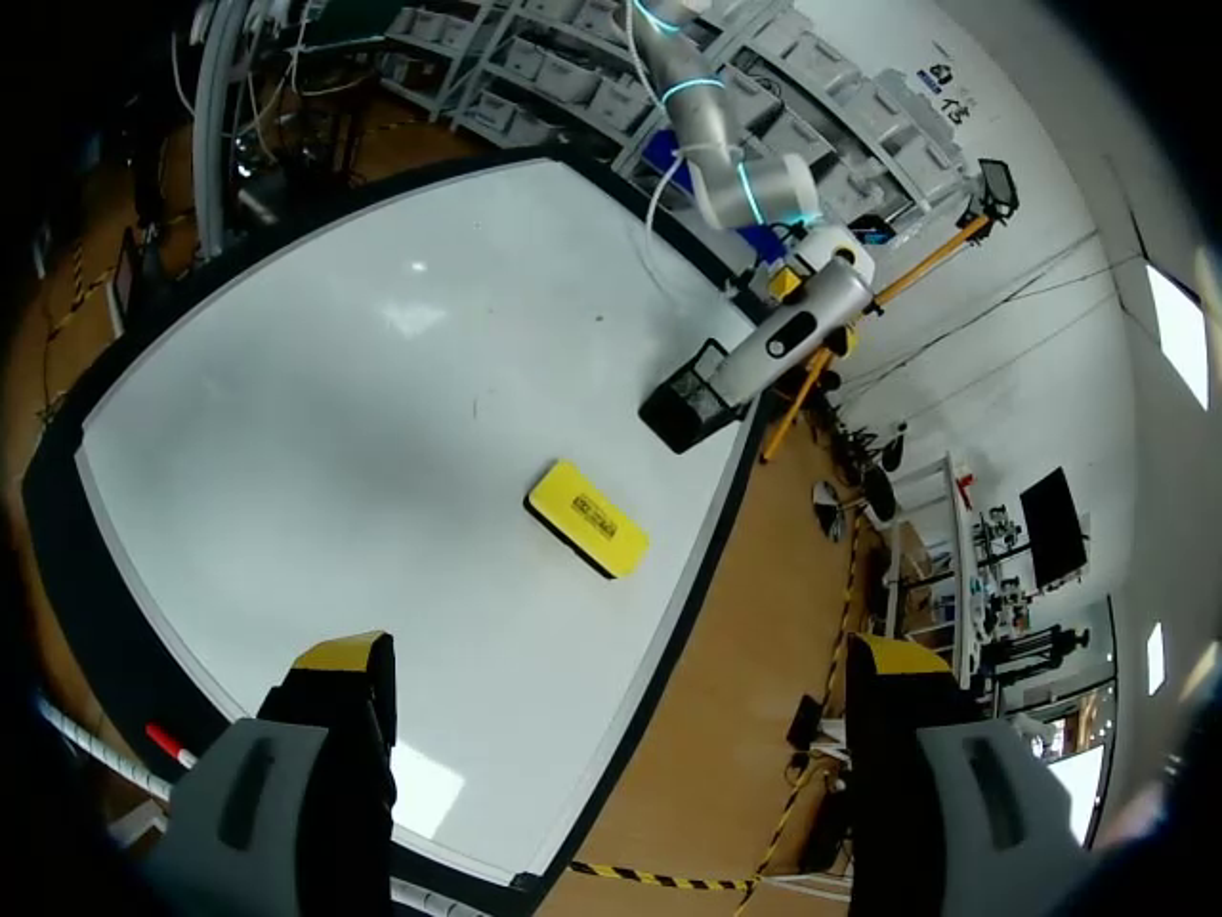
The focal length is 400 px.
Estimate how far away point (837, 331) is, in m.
0.302
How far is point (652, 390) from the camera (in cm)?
48.1
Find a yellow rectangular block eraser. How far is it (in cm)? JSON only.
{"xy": [562, 501], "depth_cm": 33.0}
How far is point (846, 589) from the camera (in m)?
1.924
